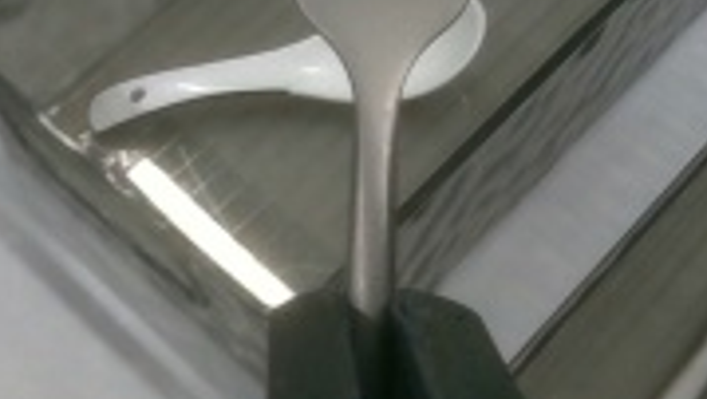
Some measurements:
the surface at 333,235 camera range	28 cm
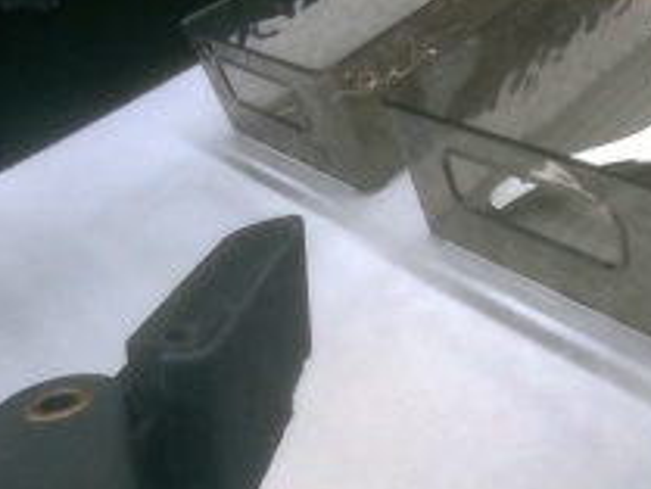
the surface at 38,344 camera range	37 cm
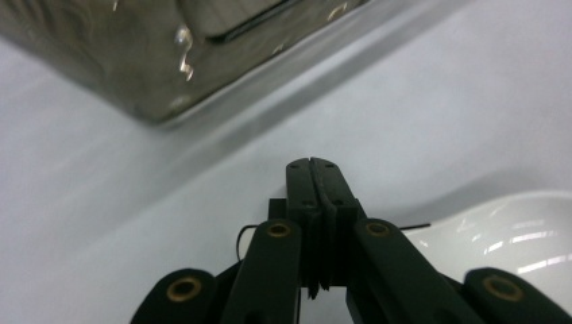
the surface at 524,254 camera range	11 cm
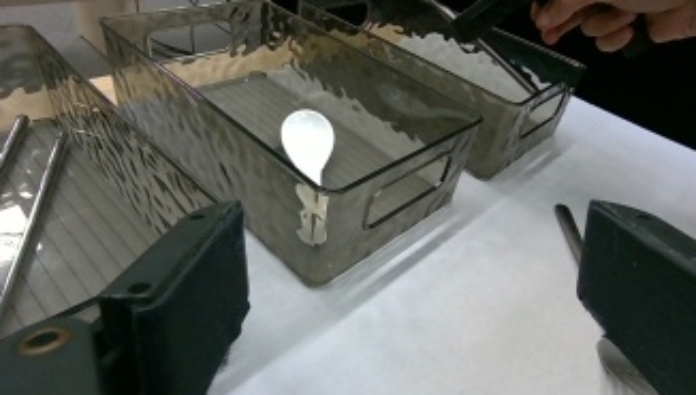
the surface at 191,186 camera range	23 cm
